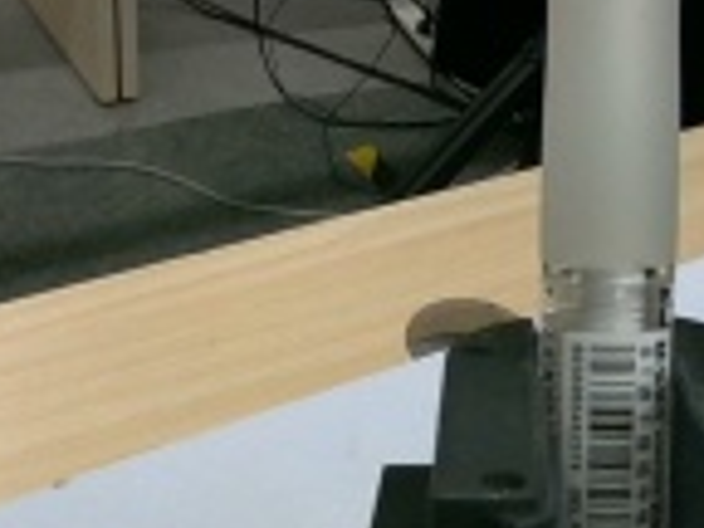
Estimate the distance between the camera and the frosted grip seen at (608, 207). Approx. 9.0 centimeters.
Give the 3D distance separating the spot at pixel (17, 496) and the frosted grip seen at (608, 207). Approx. 26.1 centimeters.
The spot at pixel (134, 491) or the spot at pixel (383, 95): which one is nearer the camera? The spot at pixel (134, 491).
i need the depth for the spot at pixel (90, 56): Approx. 174.2 centimeters.
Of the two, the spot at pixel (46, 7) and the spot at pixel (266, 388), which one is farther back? The spot at pixel (46, 7).
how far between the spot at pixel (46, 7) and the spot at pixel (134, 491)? Approx. 169.3 centimeters.
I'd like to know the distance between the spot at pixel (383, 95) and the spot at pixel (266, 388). Approx. 156.1 centimeters.
